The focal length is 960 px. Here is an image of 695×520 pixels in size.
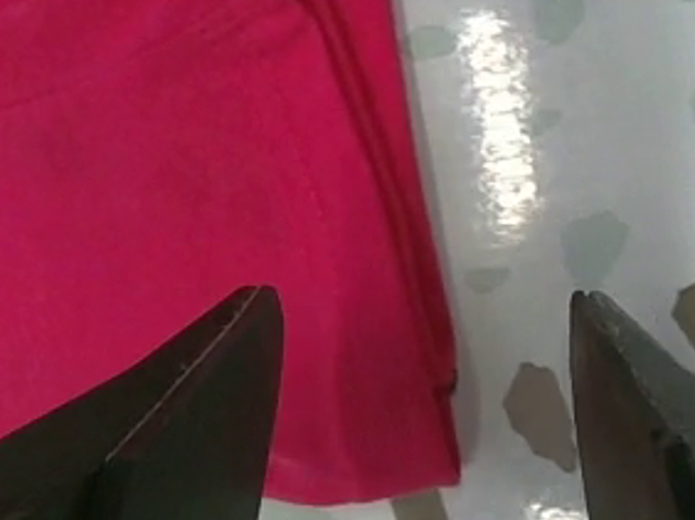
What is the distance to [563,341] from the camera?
0.178 meters

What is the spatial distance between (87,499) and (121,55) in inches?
5.45

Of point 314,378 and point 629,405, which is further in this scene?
point 314,378

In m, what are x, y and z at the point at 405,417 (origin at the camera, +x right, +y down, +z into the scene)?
(0.011, 0.030, 0.187)

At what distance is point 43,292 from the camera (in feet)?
0.706

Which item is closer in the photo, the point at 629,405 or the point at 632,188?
the point at 629,405

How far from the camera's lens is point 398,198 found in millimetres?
185

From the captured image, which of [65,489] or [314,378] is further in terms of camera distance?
[314,378]

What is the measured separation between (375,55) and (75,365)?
9.2 centimetres

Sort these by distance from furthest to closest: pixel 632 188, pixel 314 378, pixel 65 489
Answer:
pixel 314 378, pixel 632 188, pixel 65 489

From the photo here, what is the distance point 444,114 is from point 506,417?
0.059 meters

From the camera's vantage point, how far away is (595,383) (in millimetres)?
118

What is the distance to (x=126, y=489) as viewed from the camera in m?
0.084

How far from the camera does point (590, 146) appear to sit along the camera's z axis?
0.173 meters

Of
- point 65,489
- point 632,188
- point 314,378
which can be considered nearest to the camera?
point 65,489

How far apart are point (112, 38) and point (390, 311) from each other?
8.1 centimetres

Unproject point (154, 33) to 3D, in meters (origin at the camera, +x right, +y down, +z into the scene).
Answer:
(-0.039, -0.046, 0.198)

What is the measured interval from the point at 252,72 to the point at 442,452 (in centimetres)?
8.2

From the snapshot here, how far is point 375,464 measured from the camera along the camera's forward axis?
19.1cm

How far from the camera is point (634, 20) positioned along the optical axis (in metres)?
0.167

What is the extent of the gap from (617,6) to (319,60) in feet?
0.190

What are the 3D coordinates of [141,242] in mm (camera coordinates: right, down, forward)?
(-41, -4, 205)

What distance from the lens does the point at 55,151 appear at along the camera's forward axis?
0.687 feet
